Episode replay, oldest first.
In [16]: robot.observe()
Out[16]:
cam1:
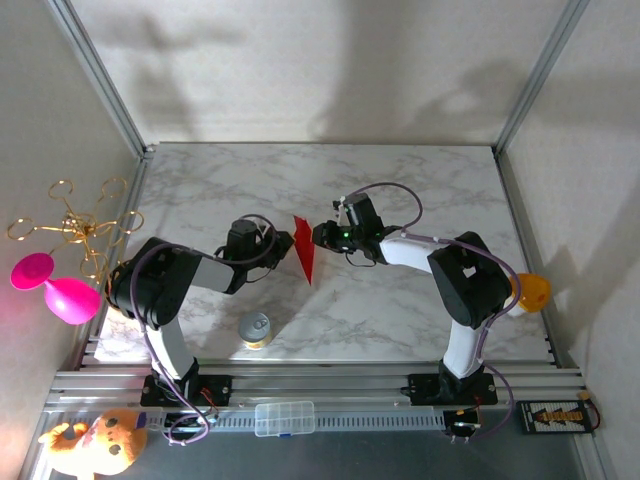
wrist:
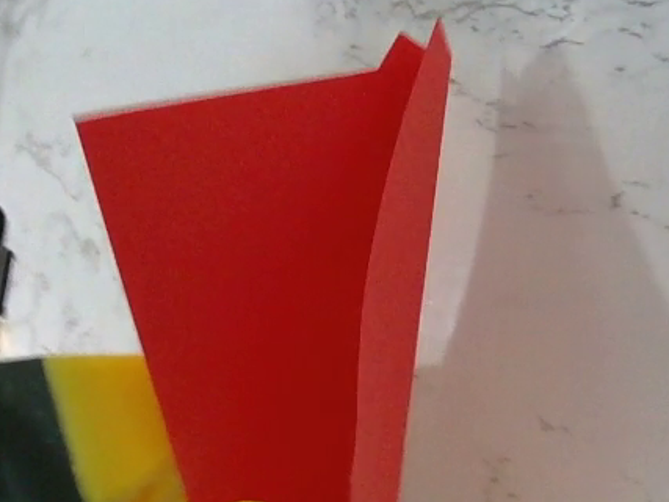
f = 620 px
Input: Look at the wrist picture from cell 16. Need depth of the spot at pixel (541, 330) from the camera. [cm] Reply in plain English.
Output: Looks like 14.1 centimetres.
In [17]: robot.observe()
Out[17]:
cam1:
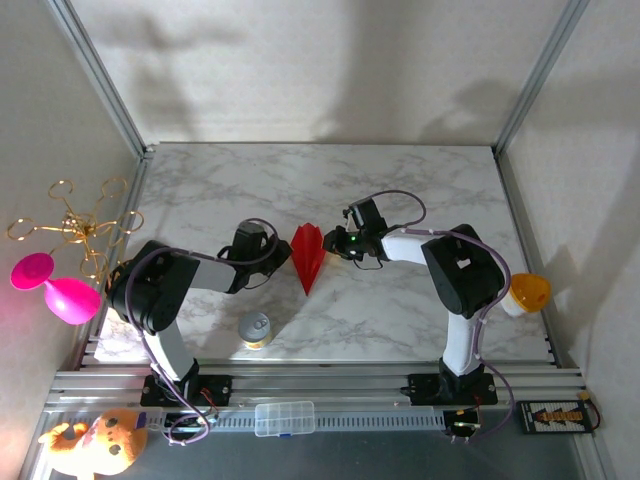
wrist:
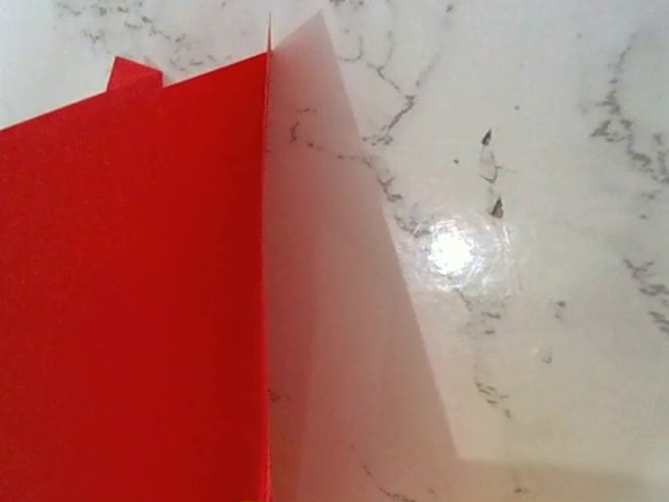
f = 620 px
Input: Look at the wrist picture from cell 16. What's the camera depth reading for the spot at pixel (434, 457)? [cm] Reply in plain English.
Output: 15.6 centimetres or so.
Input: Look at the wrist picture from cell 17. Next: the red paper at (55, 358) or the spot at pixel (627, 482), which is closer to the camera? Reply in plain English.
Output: The closer one is the spot at pixel (627, 482).
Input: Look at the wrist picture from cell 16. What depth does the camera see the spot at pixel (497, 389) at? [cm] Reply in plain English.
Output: The camera is 14.7 centimetres from the spot at pixel (497, 389).
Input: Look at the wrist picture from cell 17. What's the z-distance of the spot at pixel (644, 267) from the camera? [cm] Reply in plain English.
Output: The camera is 7.7 centimetres from the spot at pixel (644, 267).
